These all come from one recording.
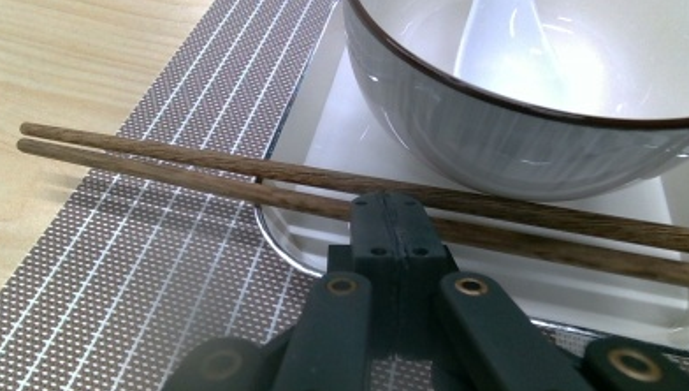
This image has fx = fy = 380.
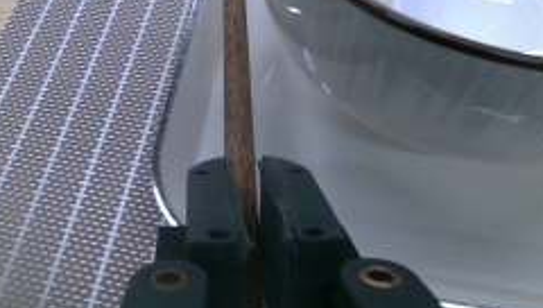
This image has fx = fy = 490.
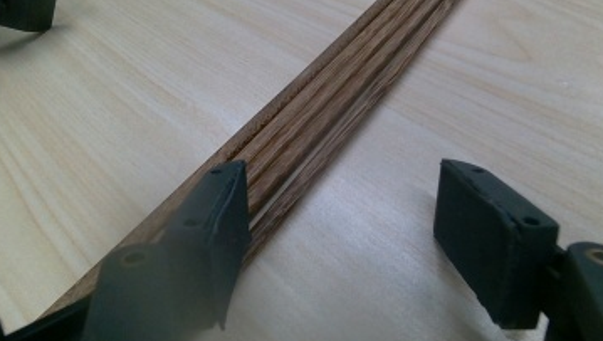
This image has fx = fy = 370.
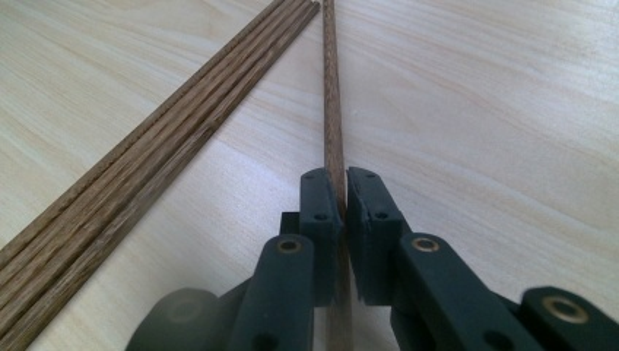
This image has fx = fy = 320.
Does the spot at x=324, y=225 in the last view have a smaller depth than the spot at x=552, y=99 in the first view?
Yes.
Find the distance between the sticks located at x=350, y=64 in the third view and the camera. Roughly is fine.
5 inches.
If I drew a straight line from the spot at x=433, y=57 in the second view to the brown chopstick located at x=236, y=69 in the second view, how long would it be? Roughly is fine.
2 inches.
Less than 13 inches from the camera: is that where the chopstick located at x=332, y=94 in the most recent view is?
Yes.
